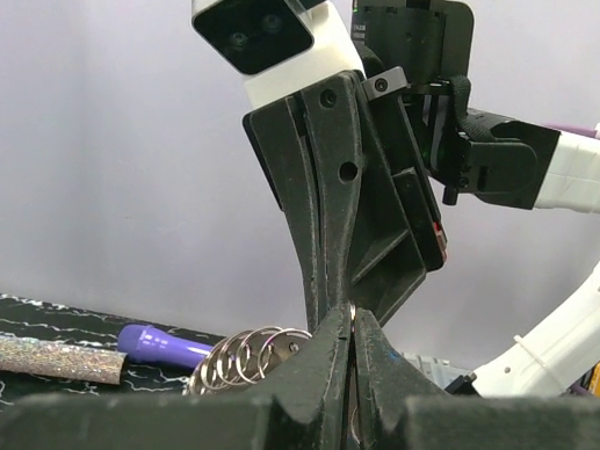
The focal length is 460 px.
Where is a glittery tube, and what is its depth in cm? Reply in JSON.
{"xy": [30, 356], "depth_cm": 52.7}
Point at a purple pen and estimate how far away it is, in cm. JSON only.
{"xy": [146, 345], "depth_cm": 58.9}
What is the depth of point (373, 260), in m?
0.19
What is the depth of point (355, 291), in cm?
17.9
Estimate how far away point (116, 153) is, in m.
0.63
